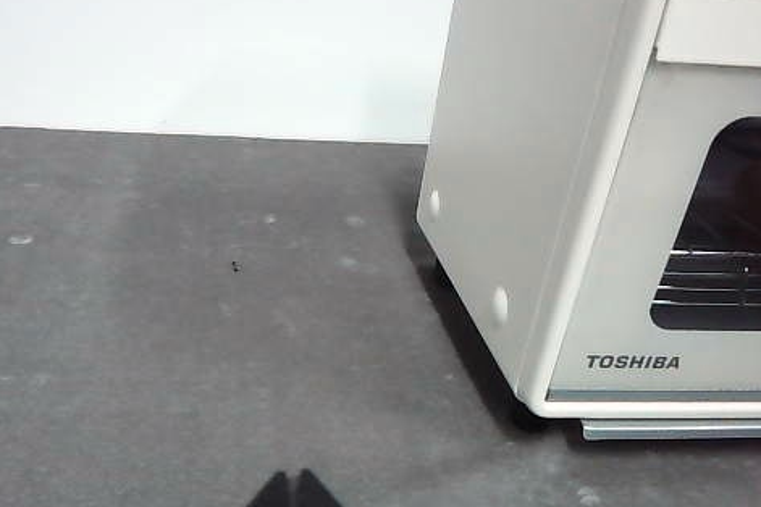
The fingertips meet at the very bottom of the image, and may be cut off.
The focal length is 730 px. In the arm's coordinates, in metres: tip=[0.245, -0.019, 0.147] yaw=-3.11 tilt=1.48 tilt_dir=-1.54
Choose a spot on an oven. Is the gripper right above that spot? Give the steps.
Oven: pixel (543, 168)
Where the gripper would land: below the image
Gap right in the image ≈ 0.100 m
Gap up in the image ≈ 0.200 m
Image right, in the arm's axes = (cos(yaw), sin(yaw)) = (cos(-3.11), sin(-3.11)) = (-1.000, -0.032)
Image up, in the arm's axes = (-sin(yaw), cos(yaw)) = (0.032, -1.000)
Move = gap right × image right + gap up × image up = 0.100 × (-1.000, -0.032) + 0.200 × (0.032, -1.000) = (-0.094, -0.203) m
New position = tip + move = (0.245, -0.019) + (-0.094, -0.203) = (0.151, -0.222) m
Distance to move = √((-0.094)² + (-0.203)²) = 0.224 m
Lined up (within 0.02 m)? 0.224 ≥ 0.02, so no
